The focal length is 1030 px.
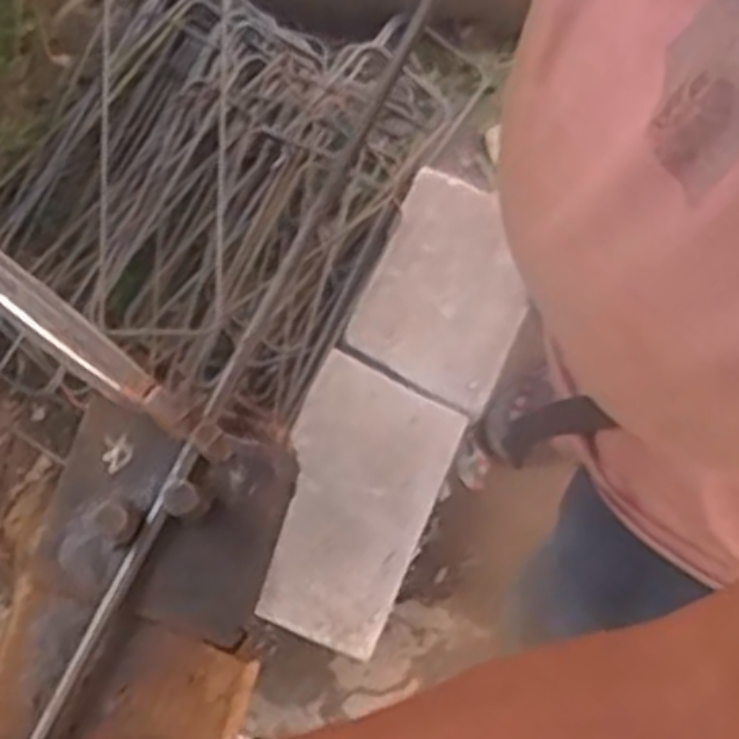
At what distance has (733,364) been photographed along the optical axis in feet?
1.082

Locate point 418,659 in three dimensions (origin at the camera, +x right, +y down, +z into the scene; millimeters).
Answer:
(60, 367, 1300)

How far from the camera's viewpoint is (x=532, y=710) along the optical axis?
27.8 cm

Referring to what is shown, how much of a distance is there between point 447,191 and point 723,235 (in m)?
1.024

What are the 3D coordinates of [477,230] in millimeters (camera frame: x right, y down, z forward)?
(131, -172, 1311)

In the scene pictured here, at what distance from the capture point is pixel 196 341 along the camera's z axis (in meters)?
1.276

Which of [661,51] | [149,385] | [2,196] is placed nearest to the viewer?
[661,51]

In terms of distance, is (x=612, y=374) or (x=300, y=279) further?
(x=300, y=279)

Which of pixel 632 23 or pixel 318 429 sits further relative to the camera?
pixel 318 429

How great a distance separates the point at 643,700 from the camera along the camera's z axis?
10.16 inches

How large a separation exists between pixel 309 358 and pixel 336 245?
152 millimetres

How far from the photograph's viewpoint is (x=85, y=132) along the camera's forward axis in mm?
1337

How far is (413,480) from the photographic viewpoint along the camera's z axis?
127.7 centimetres

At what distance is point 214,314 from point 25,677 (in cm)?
88.0

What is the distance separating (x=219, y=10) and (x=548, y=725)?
1.216m

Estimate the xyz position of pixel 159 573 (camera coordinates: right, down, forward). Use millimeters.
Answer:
(-92, 90, 442)

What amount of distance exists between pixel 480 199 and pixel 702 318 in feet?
3.283

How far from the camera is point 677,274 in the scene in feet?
1.088

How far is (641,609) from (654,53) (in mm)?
401

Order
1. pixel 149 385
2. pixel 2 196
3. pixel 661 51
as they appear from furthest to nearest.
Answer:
1. pixel 2 196
2. pixel 149 385
3. pixel 661 51

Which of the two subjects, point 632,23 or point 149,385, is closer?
point 632,23

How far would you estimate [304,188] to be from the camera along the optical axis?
52.68 inches

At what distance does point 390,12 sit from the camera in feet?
4.549
